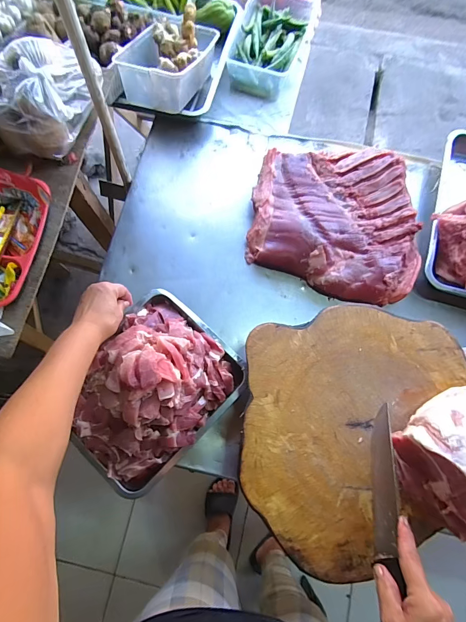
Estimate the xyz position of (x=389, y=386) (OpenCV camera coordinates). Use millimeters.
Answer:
(254, 126, 549)

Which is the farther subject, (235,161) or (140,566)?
(140,566)

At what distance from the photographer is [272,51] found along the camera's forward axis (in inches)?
32.79

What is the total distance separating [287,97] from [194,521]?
1280mm

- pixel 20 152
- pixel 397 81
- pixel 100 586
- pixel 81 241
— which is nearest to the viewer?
pixel 20 152

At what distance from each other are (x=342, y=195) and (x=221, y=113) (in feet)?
1.177

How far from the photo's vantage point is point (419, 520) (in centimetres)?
48.2

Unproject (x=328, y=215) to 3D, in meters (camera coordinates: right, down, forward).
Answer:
(0.190, -0.188, 0.690)

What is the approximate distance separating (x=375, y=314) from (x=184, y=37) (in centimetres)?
72.1

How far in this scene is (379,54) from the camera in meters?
1.931

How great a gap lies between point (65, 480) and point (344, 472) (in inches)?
36.45

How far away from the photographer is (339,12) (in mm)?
2213

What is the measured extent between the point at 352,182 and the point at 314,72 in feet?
4.999

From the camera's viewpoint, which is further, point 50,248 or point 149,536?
point 149,536

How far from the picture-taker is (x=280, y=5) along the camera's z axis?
87.0cm

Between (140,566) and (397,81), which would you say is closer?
(140,566)

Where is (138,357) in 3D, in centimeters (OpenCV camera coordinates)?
(-14.1, 7.1, 48.8)

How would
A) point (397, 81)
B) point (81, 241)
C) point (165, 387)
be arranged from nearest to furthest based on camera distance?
point (165, 387) → point (81, 241) → point (397, 81)

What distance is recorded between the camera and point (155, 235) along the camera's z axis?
2.330 ft

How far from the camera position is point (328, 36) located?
196.5 cm

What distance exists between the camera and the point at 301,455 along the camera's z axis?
50.9 centimetres

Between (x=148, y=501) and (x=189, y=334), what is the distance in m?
0.827

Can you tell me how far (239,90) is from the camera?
33.46 inches
